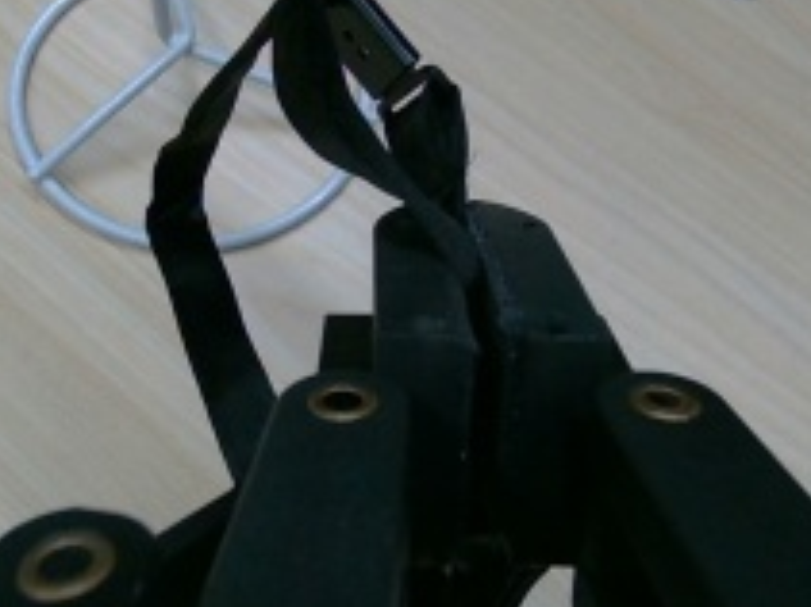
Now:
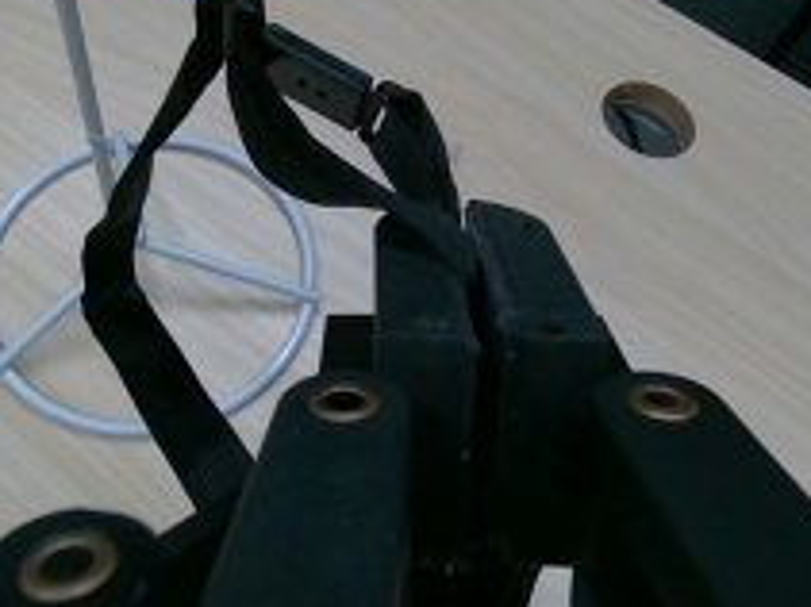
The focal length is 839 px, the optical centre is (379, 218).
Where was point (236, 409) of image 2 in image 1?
[288, 229]
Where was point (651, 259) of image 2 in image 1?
[731, 99]
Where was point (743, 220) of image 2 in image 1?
out of view
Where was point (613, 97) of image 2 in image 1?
out of view
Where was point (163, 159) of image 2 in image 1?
out of view
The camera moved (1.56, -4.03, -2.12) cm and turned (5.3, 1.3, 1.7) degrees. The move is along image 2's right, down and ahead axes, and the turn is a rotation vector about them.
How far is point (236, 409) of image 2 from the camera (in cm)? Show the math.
In image 1: (288, 229)
Lens distortion: small
Corrected for the turn = (288, 229) rotated by (-5.3, -1.3, -1.7) degrees = (270, 310)
Shift in y = 310 - 409 = -99 px
Pixels from centre = 310 - 218 = 92 px
Depth = (focal length * move down - pixels from centre * move ahead) / shift = (839 * (-4.03) - 92 * (-2.12)) / (-99) = (-3381.17 - (-195.04)) / (-99) = -3186.13 / (-99) = 32.2 cm
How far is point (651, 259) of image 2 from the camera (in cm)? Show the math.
In image 1: (731, 99)
Lens distortion: small
Corrected for the turn = (731, 99) rotated by (-5.3, -1.3, -1.7) degrees = (703, 168)
Shift in y = 168 - 259 = -91 px
Pixels from centre = 168 - 218 = -50 px
Depth = (focal length * move down - pixels from centre * move ahead) / shift = (839 * (-4.03) - (-50) * (-2.12)) / (-91) = (-3381.17 - 106) / (-91) = -3487.17 / (-91) = 38.3 cm
